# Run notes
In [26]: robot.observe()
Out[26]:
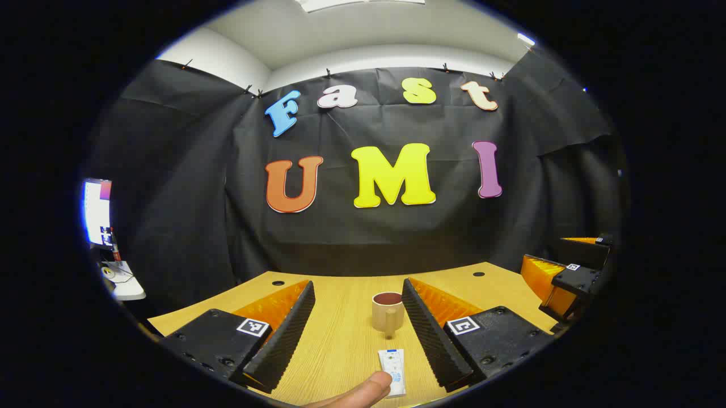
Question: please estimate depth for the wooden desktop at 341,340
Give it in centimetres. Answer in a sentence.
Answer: I'd estimate 28.8 cm.

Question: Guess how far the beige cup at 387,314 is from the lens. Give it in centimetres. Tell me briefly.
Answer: About 29.9 cm.

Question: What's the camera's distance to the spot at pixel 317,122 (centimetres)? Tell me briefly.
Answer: 79.9 cm from the camera.

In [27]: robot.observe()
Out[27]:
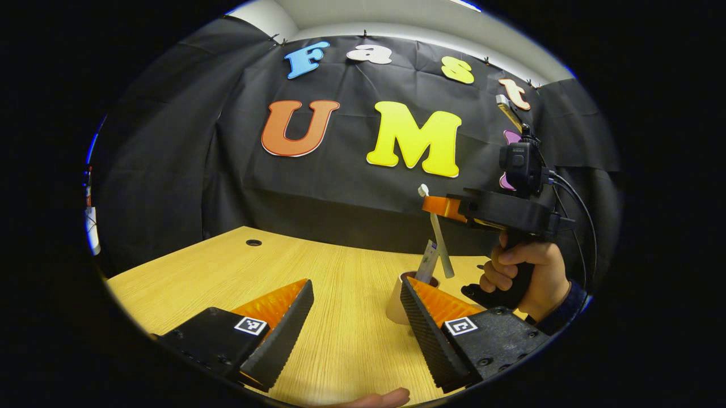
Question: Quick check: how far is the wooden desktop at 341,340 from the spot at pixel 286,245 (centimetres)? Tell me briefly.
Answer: Somewhere around 40.7 cm.

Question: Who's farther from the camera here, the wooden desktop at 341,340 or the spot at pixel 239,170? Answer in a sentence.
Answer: The spot at pixel 239,170 is more distant.

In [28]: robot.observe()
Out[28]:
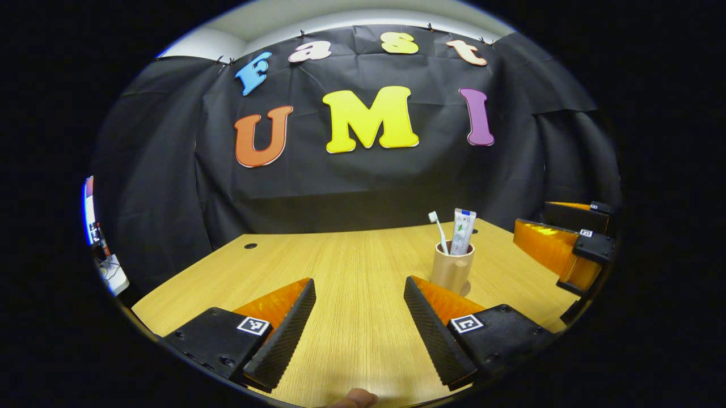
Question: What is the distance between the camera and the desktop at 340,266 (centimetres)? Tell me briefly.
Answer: Maybe 34.8 cm.

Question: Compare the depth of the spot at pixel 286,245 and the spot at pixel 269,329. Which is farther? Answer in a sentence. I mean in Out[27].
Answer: The spot at pixel 286,245, it's more distant.

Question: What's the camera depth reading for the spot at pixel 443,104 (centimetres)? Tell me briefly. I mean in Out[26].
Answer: Approximately 75.9 cm.

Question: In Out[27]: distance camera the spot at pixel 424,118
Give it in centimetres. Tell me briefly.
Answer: Looks like 58.3 cm.

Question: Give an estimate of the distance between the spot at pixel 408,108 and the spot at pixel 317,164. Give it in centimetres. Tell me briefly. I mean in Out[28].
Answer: Close to 38.0 cm.

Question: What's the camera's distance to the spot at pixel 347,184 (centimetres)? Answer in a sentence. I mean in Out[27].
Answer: It's roughly 60.8 cm from the lens.

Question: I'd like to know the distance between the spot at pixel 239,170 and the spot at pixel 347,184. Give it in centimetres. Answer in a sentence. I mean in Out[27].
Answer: That's roughly 42.0 cm.

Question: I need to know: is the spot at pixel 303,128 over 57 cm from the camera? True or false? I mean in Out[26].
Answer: true

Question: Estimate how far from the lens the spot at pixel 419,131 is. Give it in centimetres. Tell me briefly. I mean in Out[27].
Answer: Roughly 58.8 cm.

